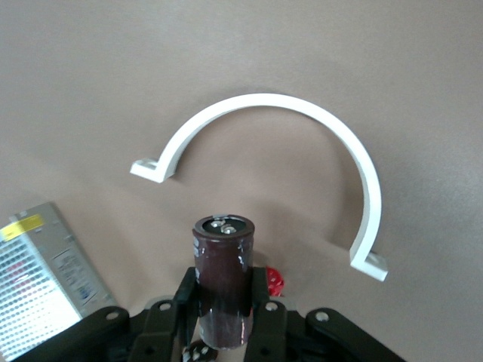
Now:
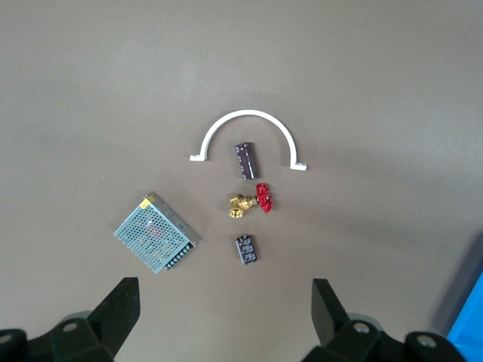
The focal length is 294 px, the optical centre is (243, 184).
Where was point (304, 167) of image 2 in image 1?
[382, 274]
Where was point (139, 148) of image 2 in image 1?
[42, 109]
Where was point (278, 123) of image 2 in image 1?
[359, 154]
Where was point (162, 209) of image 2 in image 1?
[55, 246]
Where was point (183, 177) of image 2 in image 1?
[117, 196]
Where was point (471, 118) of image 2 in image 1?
out of view
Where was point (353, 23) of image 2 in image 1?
out of view
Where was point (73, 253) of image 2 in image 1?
out of view
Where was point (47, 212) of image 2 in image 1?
out of view
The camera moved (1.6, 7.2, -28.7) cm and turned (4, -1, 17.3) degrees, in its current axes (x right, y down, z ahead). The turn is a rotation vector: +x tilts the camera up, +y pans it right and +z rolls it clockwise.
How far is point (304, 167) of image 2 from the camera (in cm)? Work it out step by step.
Same point in image 1: (382, 274)
Lens distortion: small
Corrected for the turn = (382, 274) rotated by (-4, 1, -17.3) degrees = (415, 250)
Shift in x = 415 − 304 = 111 px
Pixels from centre = 415 − 243 = 172 px
Depth = (focal length × move right − pixels from centre × move ahead) ÷ shift = (294 × 1.6 − 172 × (-28.7)) ÷ 111 = (470.4 − (-4936.4)) ÷ 111 = 5406.8 ÷ 111 = 48.7 cm
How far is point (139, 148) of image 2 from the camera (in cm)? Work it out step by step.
Same point in image 1: (42, 109)
Lens distortion: small
Corrected for the turn = (42, 109) rotated by (-4, 1, -17.3) degrees = (41, 192)
Shift in x = 41 − 139 = -98 px
Pixels from centre = 41 − 243 = -202 px
Depth = (focal length × move right − pixels from centre × move ahead) ÷ shift = (294 × 1.6 − (-202) × (-28.7)) ÷ (-98) = (470.4 − 5797.4) ÷ (-98) = -5327 ÷ (-98) = 54.4 cm
